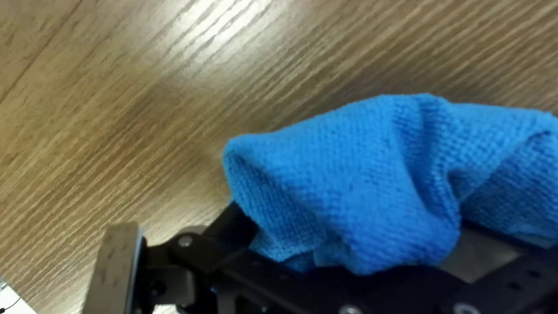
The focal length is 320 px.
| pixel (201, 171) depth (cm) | 14.6 |
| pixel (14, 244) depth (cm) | 17.9 |
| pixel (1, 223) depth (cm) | 17.5 |
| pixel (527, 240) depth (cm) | 10.6 |
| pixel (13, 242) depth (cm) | 17.8 |
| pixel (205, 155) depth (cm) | 14.3 |
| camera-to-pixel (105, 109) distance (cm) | 14.5 |
